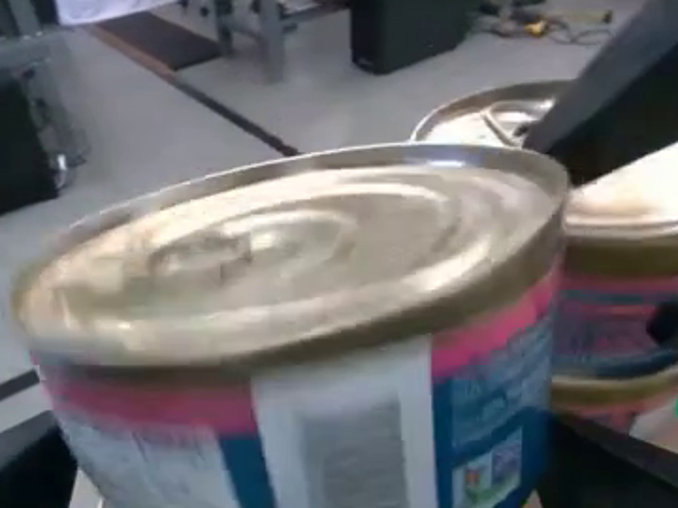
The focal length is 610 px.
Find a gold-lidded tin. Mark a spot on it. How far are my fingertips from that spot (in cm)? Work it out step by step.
Where the fingertips would meet: at (311, 439), depth: about 11.0 cm
Gold-lidded tin: at (296, 365), depth: about 6.8 cm
Forward = object depth - fingertip depth = 6.8 - 11.0 = -4.2 cm
Right of the fingertips: about -0.5 cm
Down from the fingertips: about -1.5 cm
Straight-line distance = sqrt(forward^2 + right^2 + down^2) = sqrt((-4.2)^2 + (-0.5)^2 + (-1.5)^2) = 4.5 cm
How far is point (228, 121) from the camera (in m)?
2.95
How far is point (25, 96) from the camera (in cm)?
234.1
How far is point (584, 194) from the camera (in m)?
0.14
